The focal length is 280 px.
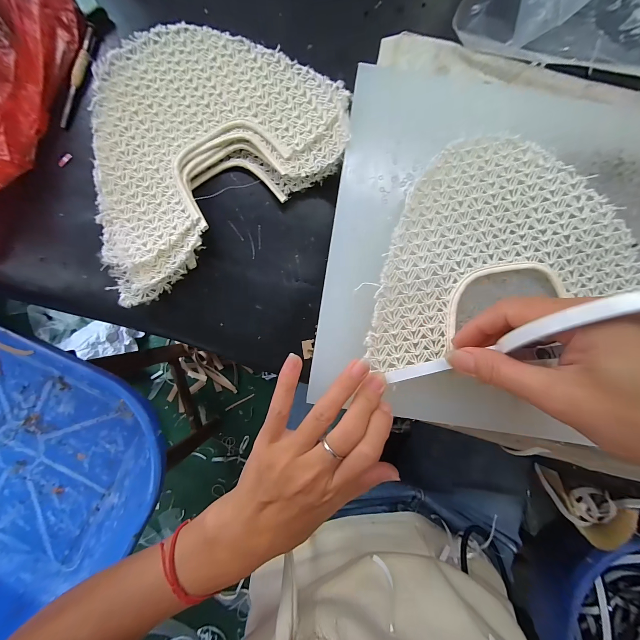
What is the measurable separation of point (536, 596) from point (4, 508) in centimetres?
91.2

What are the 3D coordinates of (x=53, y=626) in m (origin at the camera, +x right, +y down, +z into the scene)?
(-0.178, 0.204, 0.190)

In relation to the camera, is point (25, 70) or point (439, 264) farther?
point (25, 70)

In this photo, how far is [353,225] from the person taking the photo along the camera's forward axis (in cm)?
21.4

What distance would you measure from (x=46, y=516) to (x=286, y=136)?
71.2 centimetres

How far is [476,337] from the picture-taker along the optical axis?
178 mm

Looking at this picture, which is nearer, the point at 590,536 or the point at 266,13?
the point at 266,13

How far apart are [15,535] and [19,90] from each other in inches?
27.02

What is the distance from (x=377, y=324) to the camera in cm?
20.2

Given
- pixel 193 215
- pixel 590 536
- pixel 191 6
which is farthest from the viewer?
pixel 590 536

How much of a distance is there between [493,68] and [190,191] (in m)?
0.275

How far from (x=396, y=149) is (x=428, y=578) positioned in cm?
34.7

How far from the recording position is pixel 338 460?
0.179 meters

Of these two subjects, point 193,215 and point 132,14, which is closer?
point 193,215

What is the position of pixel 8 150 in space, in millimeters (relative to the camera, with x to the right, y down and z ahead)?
(-256, -139, 234)

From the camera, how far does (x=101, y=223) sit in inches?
8.94

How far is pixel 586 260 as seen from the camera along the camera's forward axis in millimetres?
208

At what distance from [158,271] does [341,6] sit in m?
0.300

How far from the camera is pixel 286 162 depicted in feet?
0.792

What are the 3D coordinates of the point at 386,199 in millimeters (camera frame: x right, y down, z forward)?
(50, -91, 214)

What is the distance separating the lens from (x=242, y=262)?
25.3 centimetres

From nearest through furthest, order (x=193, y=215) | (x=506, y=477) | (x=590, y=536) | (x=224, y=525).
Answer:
(x=224, y=525)
(x=193, y=215)
(x=590, y=536)
(x=506, y=477)

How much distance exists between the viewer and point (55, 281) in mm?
248
